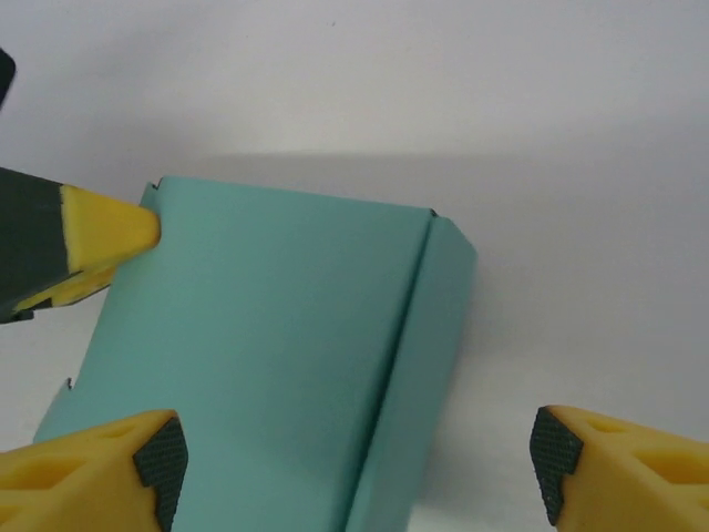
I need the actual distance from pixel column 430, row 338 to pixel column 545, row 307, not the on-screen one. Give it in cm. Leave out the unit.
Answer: 5.3
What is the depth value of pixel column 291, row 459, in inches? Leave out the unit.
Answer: 4.8
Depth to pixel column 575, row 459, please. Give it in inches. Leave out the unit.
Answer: 3.1
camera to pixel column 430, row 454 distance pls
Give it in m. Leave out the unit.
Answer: 0.161
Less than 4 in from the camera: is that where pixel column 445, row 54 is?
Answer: nope
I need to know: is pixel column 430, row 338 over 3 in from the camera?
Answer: yep
